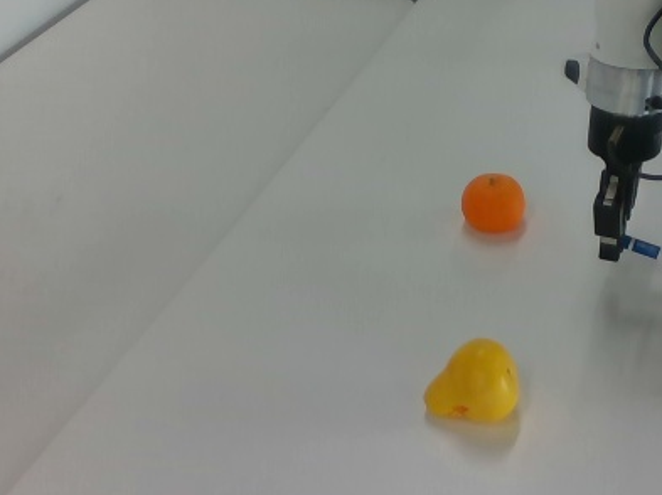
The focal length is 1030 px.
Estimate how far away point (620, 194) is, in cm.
103.5
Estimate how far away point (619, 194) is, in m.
1.035
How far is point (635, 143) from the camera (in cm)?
100.5
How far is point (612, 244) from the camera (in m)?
1.081
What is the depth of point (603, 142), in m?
1.016
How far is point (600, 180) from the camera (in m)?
1.054
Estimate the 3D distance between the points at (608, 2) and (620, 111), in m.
0.110
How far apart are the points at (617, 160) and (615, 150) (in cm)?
1.1
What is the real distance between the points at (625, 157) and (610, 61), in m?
0.101
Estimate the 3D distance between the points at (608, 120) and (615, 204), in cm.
8.3
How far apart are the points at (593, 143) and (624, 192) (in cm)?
5.9
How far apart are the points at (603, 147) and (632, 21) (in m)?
0.136
